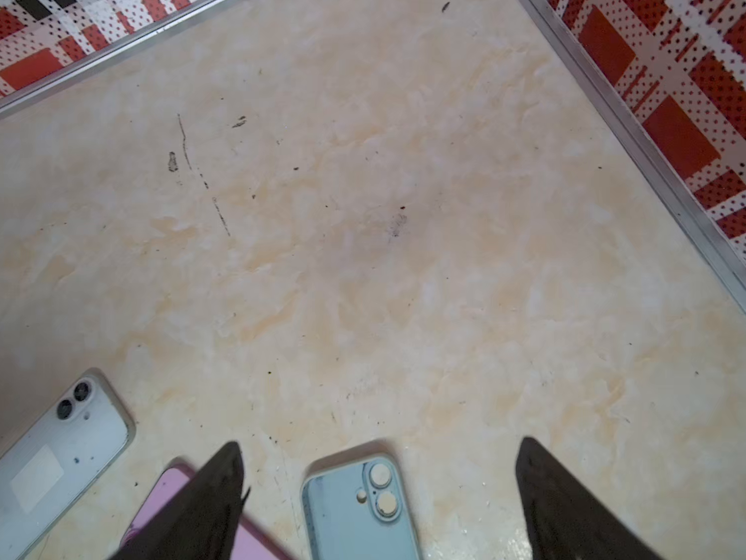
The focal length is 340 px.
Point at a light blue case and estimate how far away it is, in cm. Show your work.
Pixel: (359, 518)
Edges: (307, 533), (409, 514)
Size in the image = sqrt((409 - 307)^2 + (533 - 514)^2) = 104 px
Actual size ≈ 7.5 cm
Depth = focal length * actual size / size in the image = 340 * 7.5 / 104 = 24.5 cm
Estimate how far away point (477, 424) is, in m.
0.247
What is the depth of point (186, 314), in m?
0.292
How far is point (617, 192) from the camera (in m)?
0.275
